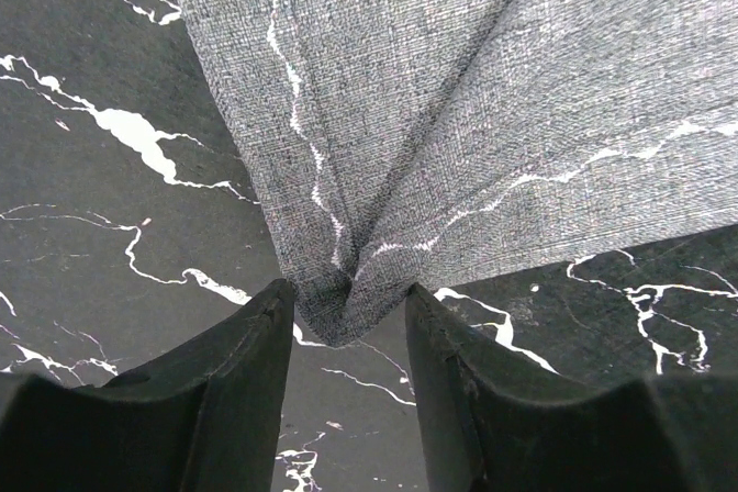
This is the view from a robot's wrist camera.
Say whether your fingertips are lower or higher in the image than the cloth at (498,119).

lower

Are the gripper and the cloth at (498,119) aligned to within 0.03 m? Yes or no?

no

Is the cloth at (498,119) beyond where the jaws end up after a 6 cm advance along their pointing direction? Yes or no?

no

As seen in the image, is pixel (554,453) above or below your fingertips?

below

